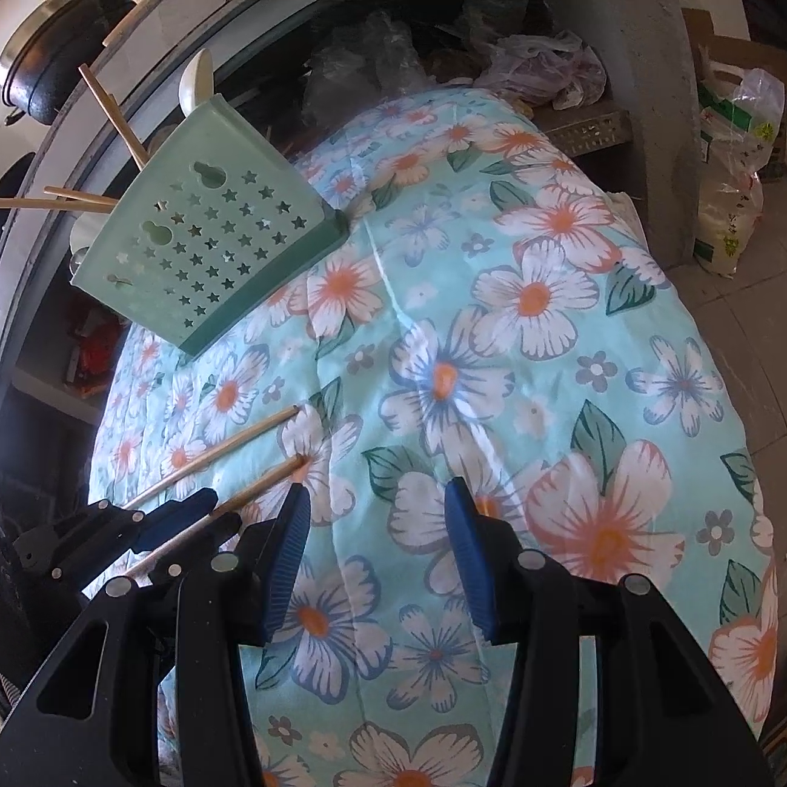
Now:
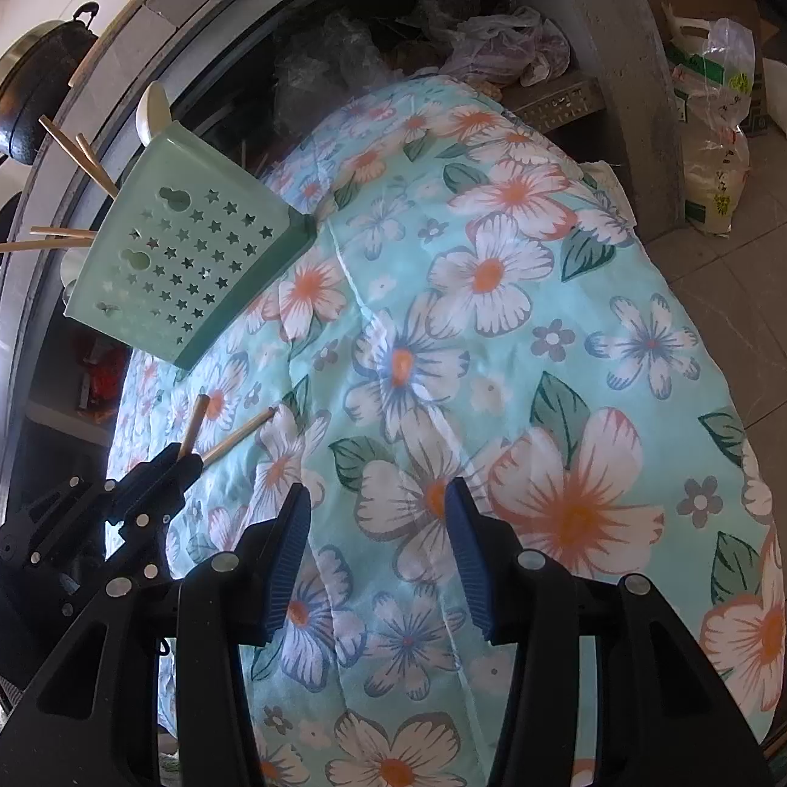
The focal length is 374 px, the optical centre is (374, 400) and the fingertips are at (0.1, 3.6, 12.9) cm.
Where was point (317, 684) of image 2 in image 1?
[335, 696]
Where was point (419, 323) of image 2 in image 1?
[463, 338]
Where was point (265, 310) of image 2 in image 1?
[291, 303]
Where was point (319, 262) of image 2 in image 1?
[355, 260]
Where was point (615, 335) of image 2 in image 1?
[654, 372]
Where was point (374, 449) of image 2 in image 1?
[412, 460]
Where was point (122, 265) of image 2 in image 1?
[142, 238]
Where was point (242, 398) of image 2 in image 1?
[259, 392]
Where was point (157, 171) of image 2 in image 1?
[196, 144]
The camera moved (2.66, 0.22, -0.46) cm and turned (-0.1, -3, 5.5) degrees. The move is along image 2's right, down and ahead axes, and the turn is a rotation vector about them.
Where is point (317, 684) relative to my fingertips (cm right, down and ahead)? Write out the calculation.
In image 1: (335, 696)
Lens distortion: too large to triangulate
Depth ≈ 12.9 cm
Right of the camera ≈ -2.5 cm
Down from the camera ≈ 12.6 cm
From the fingertips = (right, down, depth) - fingertips = (-2.5, 12.6, 12.9) - (0.1, 3.6, 12.9) = (-2.6, 9.0, 0.0) cm
Between the fingers? no
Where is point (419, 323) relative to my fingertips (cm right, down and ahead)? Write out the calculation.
In image 1: (463, 338)
Lens distortion: small
Without the rotation = (463, 338) rotated by (0.1, 3, -5.5) degrees = (477, 327)
Disparity in x = 477 - 419 = 58 px
Pixels from centre = 477 - 374 = 103 px
Depth = (focal length × move right - pixels from centre × move ahead) / disparity = (374 × 2.66 - 103 × (-0.46)) / 58 = (994.84 - (-47.38)) / 58 = 1042.22 / 58 = 18.0 cm
Right of the camera = (x - centre x) × depth / focal length = (419 - 374) × 18.0 / 374 = 2.2 cm
Down from the camera = (y - centre y) × depth / focal length = (323 - 400) × 18.0 / 374 = -3.7 cm
From the fingertips = (right, down, depth) - fingertips = (2.2, -3.7, 18.0) - (0.1, 3.6, 12.9) = (2.1, -7.3, 5.1) cm
Between the fingers? no
